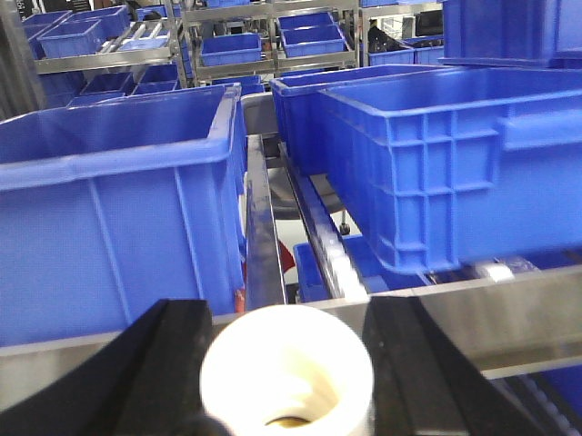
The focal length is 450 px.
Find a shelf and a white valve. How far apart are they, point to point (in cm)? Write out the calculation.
Shelf: at (509, 313), depth: about 39.4 cm
White valve: at (286, 376), depth: about 11.0 cm
Gap in the image plane: about 20.7 cm
Depth gap = 39.4 - 11.0 = 28.4 cm
Distance = sqrt(gap in the image plane^2 + depth gap^2) = sqrt(20.7^2 + 28.4^2) = 35.1 cm
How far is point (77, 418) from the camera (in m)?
0.068
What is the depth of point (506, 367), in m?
0.397
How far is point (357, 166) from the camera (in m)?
0.548
